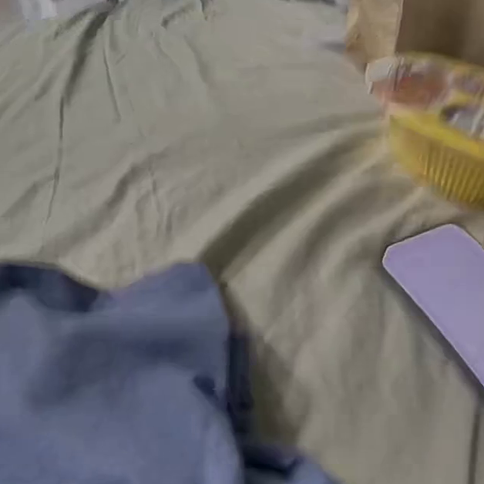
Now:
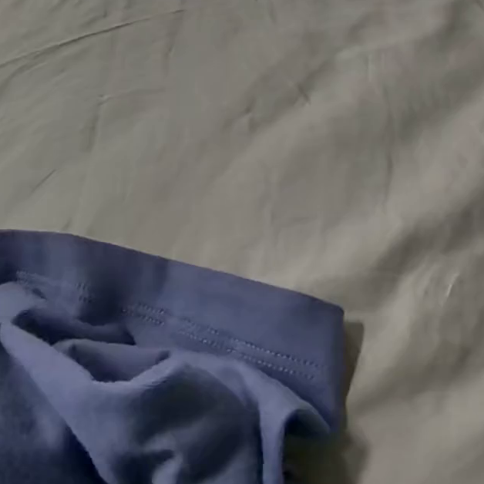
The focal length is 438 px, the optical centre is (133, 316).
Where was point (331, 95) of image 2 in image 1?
out of view
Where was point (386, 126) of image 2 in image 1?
out of view
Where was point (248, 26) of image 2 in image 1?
out of view
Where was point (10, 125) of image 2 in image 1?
out of view
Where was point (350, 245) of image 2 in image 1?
out of view
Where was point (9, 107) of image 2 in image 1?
out of view
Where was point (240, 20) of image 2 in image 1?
out of view
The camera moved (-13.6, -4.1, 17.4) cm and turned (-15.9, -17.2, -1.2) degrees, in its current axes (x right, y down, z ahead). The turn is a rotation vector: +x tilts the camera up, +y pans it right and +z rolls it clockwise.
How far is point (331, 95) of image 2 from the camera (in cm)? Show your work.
Same point in image 1: out of view, so can't triangulate
Depth ≈ 13.1 cm
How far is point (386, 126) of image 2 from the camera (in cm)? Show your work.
Same point in image 1: out of view, so can't triangulate
Depth ≈ 11.7 cm
